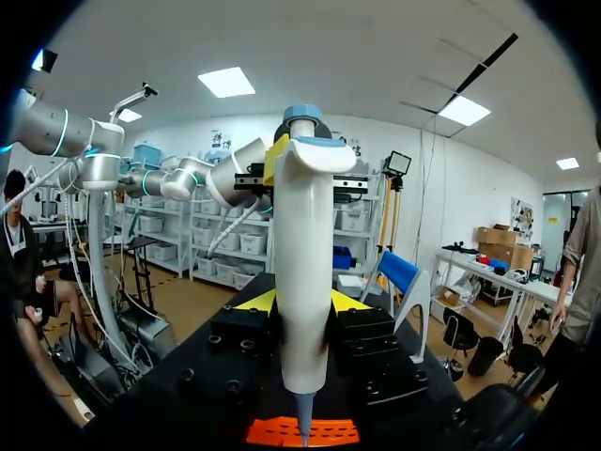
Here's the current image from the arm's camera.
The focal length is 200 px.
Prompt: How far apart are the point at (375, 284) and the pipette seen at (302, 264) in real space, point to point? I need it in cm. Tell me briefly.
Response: Straight-line distance, the point at (375, 284) to the pipette seen at (302, 264): 98.7 cm.

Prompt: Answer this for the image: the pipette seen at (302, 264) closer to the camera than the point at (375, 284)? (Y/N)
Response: Y

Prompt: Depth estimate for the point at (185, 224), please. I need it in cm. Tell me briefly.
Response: From the lens, the point at (185, 224) is about 268.7 cm away.

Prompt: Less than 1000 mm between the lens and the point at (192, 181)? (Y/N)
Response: Y

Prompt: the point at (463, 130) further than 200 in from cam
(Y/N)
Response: N

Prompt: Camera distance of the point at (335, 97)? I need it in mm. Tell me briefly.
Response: From where the picture was taken, the point at (335, 97) is about 2194 mm away.

